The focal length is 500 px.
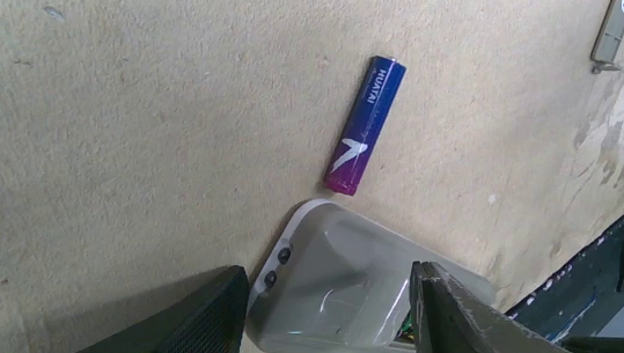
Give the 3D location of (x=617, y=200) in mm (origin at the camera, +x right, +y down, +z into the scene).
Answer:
(222, 18, 340)

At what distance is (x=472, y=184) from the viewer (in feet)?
0.696

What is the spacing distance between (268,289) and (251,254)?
12mm

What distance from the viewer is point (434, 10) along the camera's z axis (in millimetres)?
159

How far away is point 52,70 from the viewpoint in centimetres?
10.4

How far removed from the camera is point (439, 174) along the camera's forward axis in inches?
7.64

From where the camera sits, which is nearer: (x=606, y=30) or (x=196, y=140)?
(x=196, y=140)

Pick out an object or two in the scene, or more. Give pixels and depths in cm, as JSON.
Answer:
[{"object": "table", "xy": [38, 80], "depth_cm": 10.3}, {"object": "purple battery", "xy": [364, 125], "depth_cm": 14.9}, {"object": "small grey cover", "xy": [622, 1], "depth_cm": 22.9}, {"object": "remote", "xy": [344, 301], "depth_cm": 16.1}]

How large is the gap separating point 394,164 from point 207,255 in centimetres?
7.2

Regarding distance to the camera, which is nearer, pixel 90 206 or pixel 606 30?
pixel 90 206

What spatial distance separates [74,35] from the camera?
0.340 feet

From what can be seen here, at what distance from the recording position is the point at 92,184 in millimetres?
116

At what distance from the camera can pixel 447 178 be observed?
0.653 feet

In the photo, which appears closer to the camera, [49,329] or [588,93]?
[49,329]

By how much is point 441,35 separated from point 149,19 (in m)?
0.096

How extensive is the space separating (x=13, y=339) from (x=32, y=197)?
0.035 metres

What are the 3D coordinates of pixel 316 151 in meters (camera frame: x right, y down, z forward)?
(0.002, -0.008, 0.152)

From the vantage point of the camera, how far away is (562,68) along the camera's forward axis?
0.727ft
